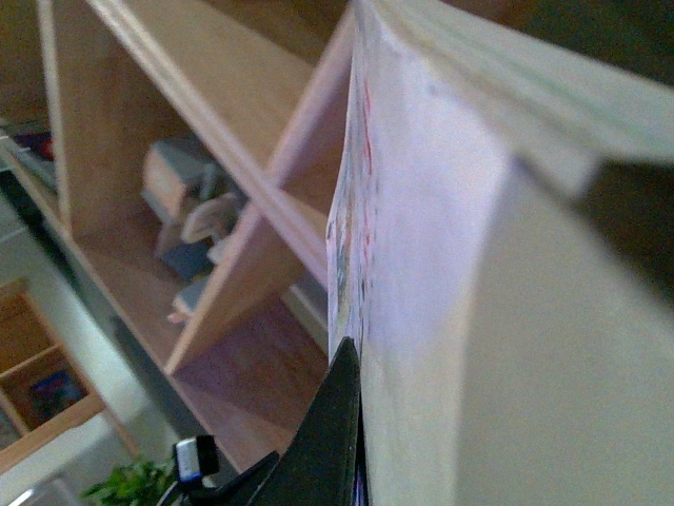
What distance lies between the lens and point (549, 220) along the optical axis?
8.5 centimetres

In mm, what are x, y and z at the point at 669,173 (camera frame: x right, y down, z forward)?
(77, -19, 96)

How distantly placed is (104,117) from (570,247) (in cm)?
67.9

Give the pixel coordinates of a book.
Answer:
[442, 265]

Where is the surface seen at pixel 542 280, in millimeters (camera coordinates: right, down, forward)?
(37, 4, 74)

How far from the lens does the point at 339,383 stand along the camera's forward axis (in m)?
0.079

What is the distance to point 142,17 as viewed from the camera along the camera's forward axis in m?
0.359

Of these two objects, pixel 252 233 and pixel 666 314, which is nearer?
pixel 666 314

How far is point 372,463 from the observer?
0.078 metres

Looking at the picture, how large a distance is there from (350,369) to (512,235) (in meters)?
0.040

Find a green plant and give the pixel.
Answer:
[132,488]

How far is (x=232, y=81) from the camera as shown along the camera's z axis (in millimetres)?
360

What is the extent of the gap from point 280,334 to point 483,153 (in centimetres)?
87.0

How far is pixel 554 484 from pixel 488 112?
66 millimetres

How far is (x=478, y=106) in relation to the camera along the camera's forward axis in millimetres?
73

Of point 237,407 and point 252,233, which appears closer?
point 252,233

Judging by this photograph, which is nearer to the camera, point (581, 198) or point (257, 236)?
point (581, 198)

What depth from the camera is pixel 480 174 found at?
0.070 metres

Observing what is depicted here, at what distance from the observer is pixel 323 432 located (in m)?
0.068
